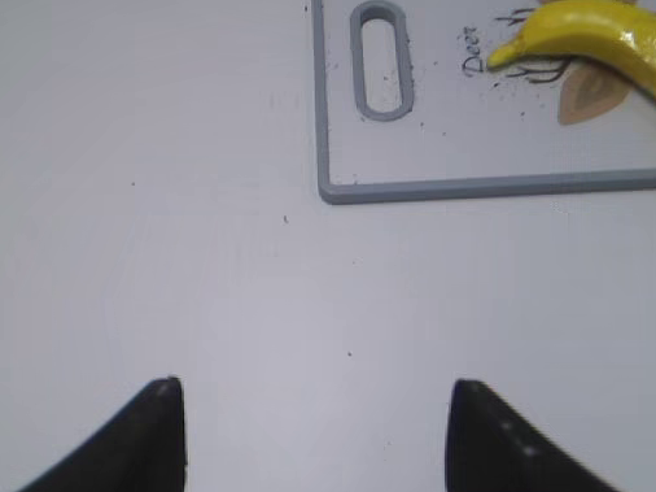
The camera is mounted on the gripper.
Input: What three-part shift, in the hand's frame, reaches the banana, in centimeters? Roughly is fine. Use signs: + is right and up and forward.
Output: [+20, +6, +33]
